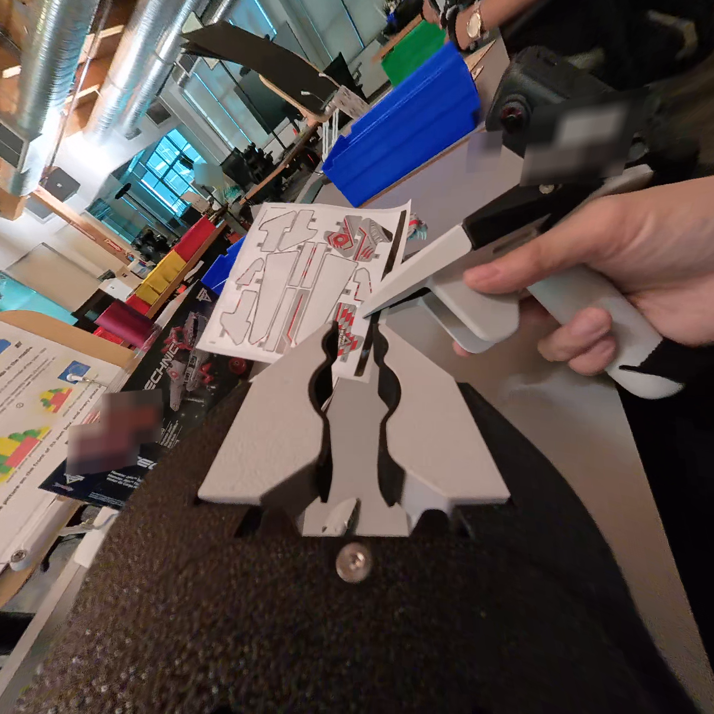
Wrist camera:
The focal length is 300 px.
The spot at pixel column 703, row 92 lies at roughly 47.3 inches from the camera.
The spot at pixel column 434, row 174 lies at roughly 20.2 inches from the camera.
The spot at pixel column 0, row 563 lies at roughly 12.8 inches from the camera.
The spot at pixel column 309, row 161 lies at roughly 137.1 inches from the camera.
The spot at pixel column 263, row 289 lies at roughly 7.1 inches from the camera.
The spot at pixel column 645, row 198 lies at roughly 4.8 inches from the camera.
